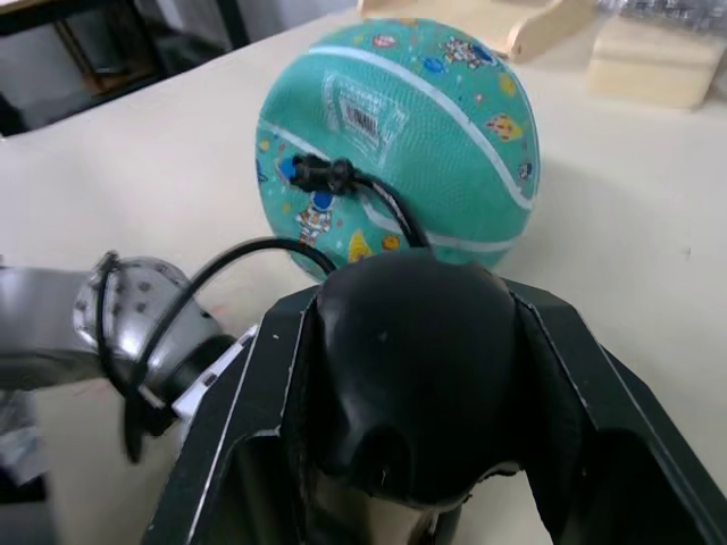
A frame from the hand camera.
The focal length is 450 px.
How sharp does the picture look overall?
The picture is rather soft, with the background and edges looking blurry.
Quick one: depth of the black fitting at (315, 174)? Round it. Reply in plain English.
It's roughly 0.24 m from the lens.
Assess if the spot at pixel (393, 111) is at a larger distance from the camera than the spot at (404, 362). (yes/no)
Yes
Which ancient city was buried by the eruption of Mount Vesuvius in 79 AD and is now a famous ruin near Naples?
Pompeii
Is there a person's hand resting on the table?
No, there is no hand on the table.
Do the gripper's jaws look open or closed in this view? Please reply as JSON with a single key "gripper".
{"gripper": "open"}
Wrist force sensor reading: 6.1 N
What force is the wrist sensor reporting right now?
The wrist force sensor is reporting 6.1 N.
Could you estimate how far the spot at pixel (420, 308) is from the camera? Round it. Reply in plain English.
Roughly 0.07 m.
